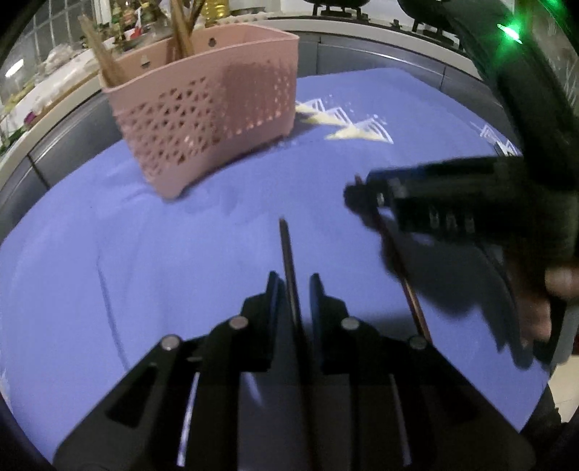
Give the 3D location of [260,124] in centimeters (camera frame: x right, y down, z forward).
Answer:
(-3.0, -9.3, 18.2)

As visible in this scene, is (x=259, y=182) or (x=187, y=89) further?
(x=259, y=182)

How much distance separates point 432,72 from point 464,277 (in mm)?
583

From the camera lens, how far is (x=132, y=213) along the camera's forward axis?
15.5 cm

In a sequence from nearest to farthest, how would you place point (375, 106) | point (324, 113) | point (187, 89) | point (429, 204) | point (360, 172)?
1. point (429, 204)
2. point (187, 89)
3. point (360, 172)
4. point (324, 113)
5. point (375, 106)

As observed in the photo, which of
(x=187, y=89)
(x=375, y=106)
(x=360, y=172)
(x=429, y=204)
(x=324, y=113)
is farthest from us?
(x=375, y=106)

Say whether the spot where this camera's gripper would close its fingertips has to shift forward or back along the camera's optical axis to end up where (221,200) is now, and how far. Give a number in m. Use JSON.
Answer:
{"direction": "forward", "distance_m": 0.033}

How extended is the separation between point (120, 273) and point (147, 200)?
0.228 ft

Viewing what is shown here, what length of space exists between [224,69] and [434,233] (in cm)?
15.9

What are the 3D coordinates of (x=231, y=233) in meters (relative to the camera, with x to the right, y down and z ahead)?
(-0.042, 0.003, 0.148)

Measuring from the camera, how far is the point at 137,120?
4.03 inches

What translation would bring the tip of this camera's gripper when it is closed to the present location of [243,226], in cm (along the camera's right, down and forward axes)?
(-3.4, -3.6, 2.1)

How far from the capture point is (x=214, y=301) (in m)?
0.121

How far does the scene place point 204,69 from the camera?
0.362 ft

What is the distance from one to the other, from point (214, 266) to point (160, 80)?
12.4cm

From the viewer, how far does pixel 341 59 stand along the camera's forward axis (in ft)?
1.657

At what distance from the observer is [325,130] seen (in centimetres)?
22.5

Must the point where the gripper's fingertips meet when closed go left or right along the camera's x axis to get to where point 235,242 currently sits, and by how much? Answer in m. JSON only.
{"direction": "left", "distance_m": 0.038}

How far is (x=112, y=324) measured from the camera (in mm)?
103

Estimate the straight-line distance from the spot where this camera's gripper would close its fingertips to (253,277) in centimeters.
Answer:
2.5

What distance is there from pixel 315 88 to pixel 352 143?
0.580 feet

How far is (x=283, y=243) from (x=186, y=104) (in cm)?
11.7

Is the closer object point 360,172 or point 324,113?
point 360,172

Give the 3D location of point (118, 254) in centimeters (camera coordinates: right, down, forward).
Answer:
(-13.5, 2.0, 13.2)

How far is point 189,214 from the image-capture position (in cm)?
15.6

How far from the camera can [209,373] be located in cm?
5.3

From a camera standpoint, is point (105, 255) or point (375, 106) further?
point (375, 106)
